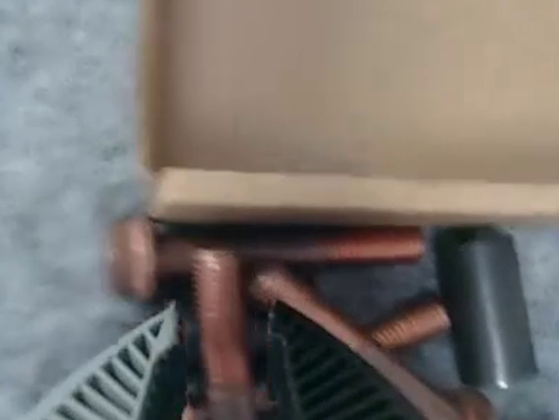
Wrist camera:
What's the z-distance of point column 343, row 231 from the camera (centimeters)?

13.9 centimeters.

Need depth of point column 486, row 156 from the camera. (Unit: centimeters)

15.7 centimeters.

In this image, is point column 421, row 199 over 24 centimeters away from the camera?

No.

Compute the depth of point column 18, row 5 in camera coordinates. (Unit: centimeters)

13.6 centimeters.

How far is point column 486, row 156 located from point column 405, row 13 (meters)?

0.039 meters.

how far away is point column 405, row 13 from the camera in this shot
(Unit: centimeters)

15.9 centimeters.

